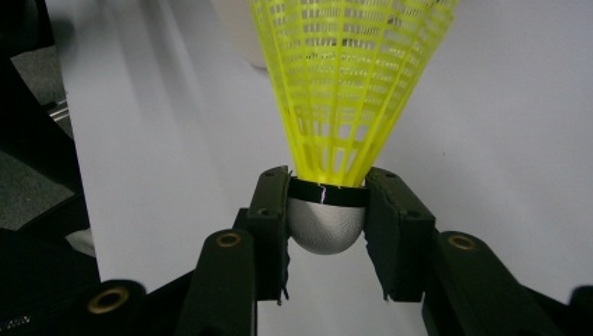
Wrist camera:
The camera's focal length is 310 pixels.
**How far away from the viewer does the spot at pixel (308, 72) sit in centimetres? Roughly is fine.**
roughly 7 cm

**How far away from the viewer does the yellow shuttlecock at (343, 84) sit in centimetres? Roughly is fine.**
roughly 7 cm

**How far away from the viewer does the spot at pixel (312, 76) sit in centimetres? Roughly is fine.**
roughly 7 cm

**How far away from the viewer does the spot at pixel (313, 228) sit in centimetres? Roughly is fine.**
roughly 8 cm

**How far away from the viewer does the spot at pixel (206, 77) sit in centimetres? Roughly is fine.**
roughly 27 cm

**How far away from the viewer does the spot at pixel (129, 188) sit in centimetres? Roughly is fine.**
roughly 24 cm

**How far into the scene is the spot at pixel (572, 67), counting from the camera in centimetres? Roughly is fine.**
roughly 23 cm

